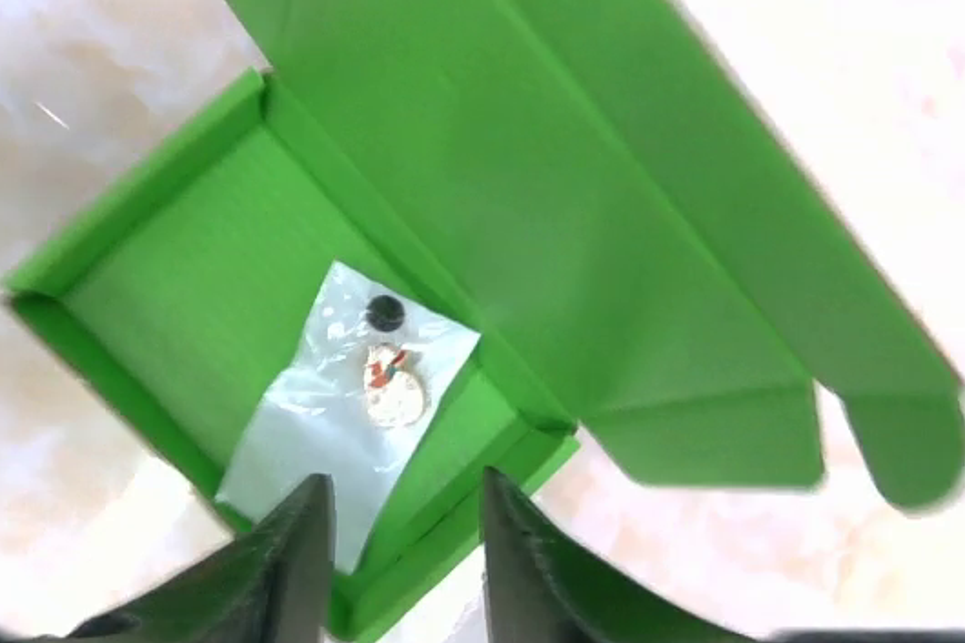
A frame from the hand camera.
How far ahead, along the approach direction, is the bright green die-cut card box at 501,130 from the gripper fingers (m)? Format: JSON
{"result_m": 0.037}
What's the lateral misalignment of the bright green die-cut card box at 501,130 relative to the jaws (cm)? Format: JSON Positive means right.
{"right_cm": 1.7}
